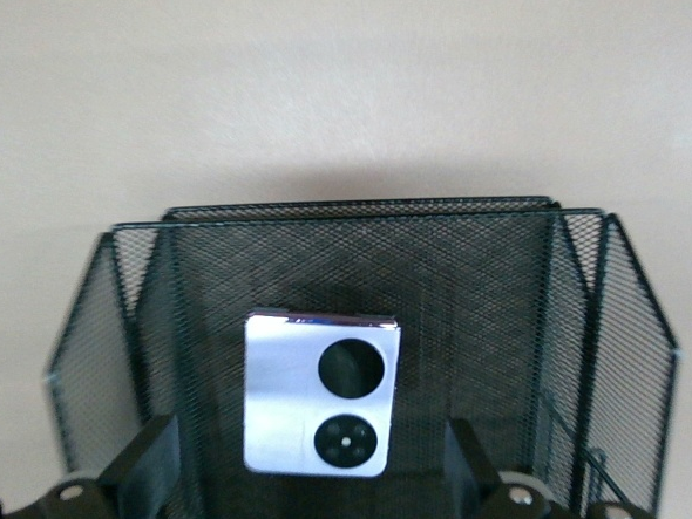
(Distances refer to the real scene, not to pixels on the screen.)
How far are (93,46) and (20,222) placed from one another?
0.118 meters

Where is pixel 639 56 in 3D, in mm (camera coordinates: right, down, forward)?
(173, -120, 266)

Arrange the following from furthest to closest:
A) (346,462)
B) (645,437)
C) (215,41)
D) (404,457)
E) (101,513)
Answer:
(404,457) → (215,41) → (346,462) → (645,437) → (101,513)

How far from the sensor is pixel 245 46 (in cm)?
26.2

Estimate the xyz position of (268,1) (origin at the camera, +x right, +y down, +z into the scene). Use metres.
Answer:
(-0.044, -0.147, 0.257)

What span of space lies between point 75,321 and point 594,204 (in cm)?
29.3

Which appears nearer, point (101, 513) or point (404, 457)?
point (101, 513)

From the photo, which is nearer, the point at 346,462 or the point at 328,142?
the point at 346,462

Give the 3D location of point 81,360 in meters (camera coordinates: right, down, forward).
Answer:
(-0.111, 0.042, 0.188)

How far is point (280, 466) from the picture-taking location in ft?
0.756

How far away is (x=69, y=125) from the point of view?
27.0 cm

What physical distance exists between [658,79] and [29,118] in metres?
0.376

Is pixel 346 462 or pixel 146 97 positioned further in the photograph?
pixel 146 97

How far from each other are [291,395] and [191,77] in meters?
0.190

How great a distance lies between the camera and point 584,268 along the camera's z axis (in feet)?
0.798

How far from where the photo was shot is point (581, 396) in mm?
247

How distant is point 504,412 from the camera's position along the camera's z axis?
0.313 meters

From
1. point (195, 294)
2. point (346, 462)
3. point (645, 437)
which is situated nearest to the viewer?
point (645, 437)

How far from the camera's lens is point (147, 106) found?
26.8 centimetres

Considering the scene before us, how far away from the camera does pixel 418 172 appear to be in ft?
0.916

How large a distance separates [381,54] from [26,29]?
0.204 metres

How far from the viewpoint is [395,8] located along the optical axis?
25.9cm

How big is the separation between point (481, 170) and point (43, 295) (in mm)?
291
